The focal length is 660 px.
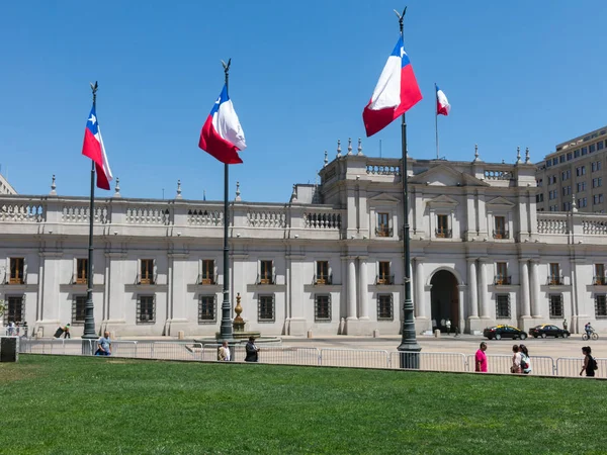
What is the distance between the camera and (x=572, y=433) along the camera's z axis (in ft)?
41.1

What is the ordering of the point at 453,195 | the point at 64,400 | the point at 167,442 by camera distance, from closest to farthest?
1. the point at 167,442
2. the point at 64,400
3. the point at 453,195

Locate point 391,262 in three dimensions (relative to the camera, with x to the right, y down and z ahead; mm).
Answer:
(7539, 3007, 56938)

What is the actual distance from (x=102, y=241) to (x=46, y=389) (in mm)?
34515

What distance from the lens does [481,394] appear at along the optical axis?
17.2 metres

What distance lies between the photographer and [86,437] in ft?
39.7

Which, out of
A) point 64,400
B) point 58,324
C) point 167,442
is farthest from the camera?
point 58,324

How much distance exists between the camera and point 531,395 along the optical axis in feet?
55.4

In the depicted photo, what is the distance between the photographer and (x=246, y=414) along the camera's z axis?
1449 cm

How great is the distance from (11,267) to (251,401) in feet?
128

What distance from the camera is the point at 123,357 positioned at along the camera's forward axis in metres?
27.6

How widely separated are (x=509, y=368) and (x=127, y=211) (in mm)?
35274

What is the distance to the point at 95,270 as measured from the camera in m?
51.0

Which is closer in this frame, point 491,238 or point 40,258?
point 40,258

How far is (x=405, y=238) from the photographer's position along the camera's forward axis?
2405cm

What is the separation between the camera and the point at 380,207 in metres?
57.1

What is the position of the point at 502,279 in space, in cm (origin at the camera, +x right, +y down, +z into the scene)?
(1782, 467, 5925)

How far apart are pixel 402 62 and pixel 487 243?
123 ft

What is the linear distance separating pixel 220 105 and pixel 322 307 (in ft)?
93.4

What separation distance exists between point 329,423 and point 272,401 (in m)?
2.88

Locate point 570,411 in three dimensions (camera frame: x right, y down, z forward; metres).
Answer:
(5.96, 4.10, 14.77)

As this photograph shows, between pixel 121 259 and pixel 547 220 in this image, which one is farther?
pixel 547 220

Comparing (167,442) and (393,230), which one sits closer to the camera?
(167,442)
